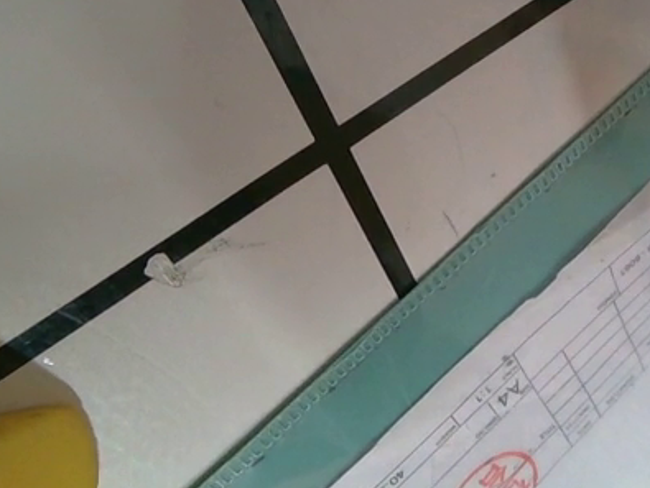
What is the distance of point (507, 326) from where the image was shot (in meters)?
0.122

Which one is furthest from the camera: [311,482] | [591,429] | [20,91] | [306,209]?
[591,429]

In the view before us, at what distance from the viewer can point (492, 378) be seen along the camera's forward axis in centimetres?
12.6

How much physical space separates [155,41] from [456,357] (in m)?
0.076

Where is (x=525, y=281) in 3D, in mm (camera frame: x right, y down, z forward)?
(38, 7, 119)

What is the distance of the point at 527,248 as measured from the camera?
0.116 m

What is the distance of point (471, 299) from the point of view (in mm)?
115

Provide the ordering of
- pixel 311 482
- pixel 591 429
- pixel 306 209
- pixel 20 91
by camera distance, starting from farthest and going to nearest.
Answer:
pixel 591 429 > pixel 311 482 > pixel 306 209 > pixel 20 91

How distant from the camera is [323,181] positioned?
94mm

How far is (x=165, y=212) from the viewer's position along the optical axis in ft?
0.282

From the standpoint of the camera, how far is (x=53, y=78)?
2.92 inches

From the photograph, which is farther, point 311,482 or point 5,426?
point 311,482

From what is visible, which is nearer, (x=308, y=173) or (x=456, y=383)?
(x=308, y=173)

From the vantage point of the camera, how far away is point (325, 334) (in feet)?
0.343

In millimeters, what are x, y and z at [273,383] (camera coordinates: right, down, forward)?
(-8, 22, 105)

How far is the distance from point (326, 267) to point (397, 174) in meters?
0.018

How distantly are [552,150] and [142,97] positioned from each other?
68 mm

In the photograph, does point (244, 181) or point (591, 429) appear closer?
point (244, 181)

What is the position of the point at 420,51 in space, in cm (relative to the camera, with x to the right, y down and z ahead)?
(1.4, -2.8, 9.1)

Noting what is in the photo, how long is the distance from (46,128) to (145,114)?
11mm

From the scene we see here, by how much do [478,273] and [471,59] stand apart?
0.038 meters

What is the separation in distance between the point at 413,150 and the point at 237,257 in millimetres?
30

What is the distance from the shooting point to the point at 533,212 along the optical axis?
113mm
